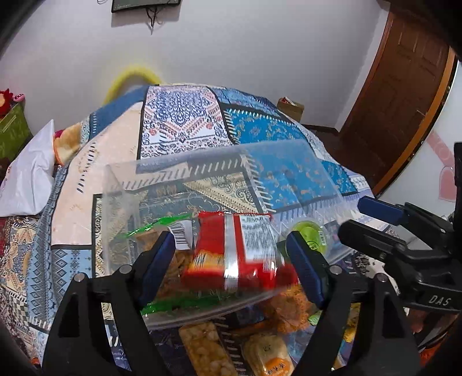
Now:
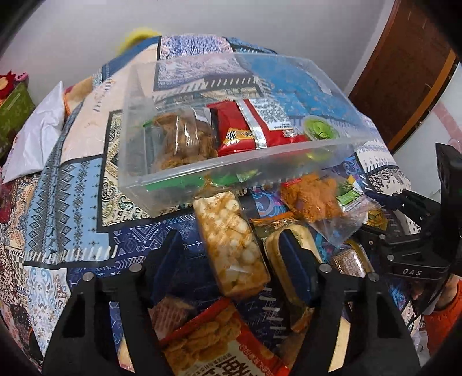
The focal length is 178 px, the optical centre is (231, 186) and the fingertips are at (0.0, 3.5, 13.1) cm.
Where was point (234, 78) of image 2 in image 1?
[219, 162]
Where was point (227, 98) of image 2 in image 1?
[211, 191]
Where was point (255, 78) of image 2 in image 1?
[243, 159]
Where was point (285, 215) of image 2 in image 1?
[262, 325]
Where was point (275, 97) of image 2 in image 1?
[263, 184]
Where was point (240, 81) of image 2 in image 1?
[226, 166]
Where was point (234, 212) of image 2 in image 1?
[213, 341]
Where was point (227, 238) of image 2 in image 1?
[209, 361]
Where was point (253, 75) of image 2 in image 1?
[241, 155]
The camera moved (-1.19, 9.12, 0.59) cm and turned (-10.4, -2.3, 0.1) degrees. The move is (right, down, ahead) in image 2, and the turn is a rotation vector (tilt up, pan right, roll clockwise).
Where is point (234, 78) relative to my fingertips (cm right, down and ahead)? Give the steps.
Match in image 1: (219, 162)
Lens distortion: too large to triangulate
Depth ~ 25.5 cm
Right of the camera ~ 0.5 cm
Down from the camera ~ -17.8 cm
From the fingertips = (right, down, depth) - fingertips = (0.5, -17.8, 25.5) - (0.0, 3.5, 13.1) = (0.5, -21.3, 12.4) cm
Between the fingers? no
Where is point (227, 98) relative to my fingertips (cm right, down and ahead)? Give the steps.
Match in image 1: (211, 191)
Lens distortion: too large to triangulate
Depth ~ 24.1 cm
Right of the camera ~ -0.7 cm
Down from the camera ~ -13.1 cm
From the fingertips = (right, down, depth) - fingertips = (-0.7, -13.1, 24.1) - (0.0, 3.5, 13.1) = (-0.7, -16.6, 11.0) cm
Between the fingers? no
